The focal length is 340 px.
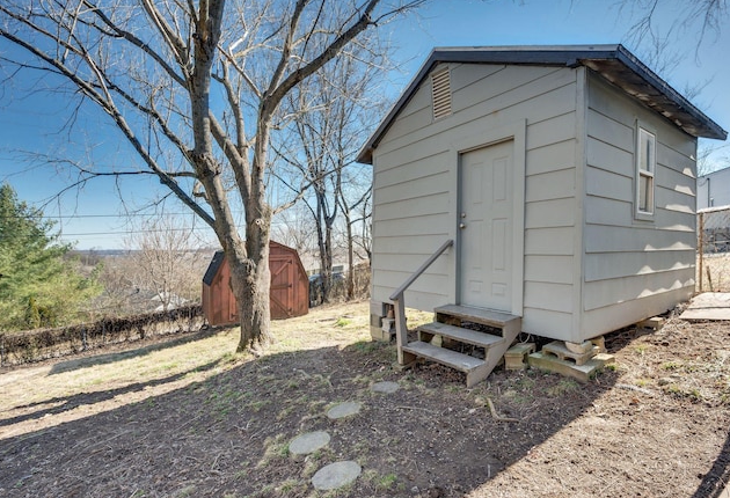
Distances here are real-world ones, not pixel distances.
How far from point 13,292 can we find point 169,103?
10.5 m

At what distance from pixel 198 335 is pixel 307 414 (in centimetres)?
741

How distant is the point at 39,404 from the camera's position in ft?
14.9

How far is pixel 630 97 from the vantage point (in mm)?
3467

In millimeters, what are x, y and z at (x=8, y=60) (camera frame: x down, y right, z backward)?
(-2629, -4981, -4652)

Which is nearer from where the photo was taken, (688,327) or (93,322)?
(688,327)

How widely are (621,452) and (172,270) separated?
1427 cm

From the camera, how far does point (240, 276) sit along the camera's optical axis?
5.22 metres

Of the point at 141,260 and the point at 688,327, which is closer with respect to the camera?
the point at 688,327

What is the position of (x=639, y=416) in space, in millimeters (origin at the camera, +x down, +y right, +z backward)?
(1192, 1948, -2410)

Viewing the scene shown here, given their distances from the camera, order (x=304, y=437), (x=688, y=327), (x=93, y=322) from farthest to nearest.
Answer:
(x=93, y=322)
(x=688, y=327)
(x=304, y=437)

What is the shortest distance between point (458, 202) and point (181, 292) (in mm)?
12873

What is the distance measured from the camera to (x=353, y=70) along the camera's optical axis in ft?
36.2

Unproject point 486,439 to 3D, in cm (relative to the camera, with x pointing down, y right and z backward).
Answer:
(130, 82, -230)

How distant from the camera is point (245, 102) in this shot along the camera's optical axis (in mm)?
8190

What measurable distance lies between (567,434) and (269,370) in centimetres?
334

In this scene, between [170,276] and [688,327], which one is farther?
[170,276]

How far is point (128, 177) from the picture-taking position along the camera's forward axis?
5526mm

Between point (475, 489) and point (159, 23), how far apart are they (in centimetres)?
589

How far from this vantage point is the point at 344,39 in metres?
4.44

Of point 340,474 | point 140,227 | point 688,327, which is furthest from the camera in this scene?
point 140,227

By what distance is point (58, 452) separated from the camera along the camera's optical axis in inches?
116

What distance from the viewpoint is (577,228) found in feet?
9.35
